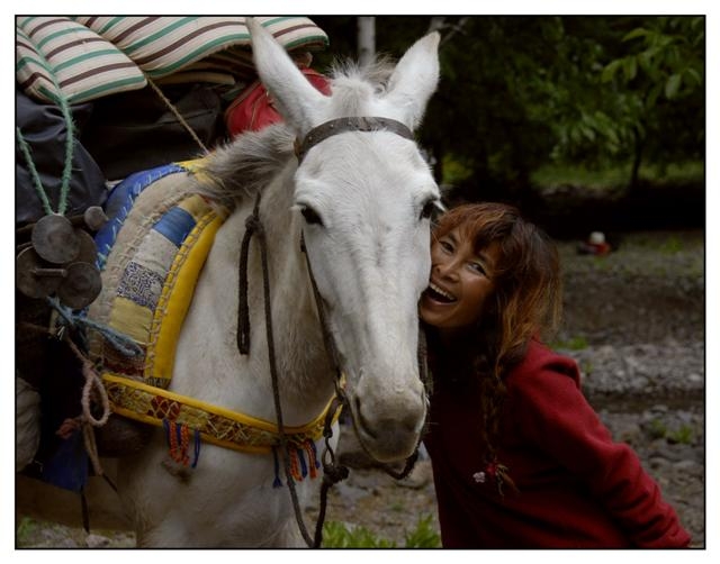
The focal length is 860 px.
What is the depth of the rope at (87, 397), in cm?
236.7
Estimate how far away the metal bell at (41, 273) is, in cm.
226.0
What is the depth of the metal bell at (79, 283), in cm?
229.5
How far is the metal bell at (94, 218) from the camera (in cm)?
236.3
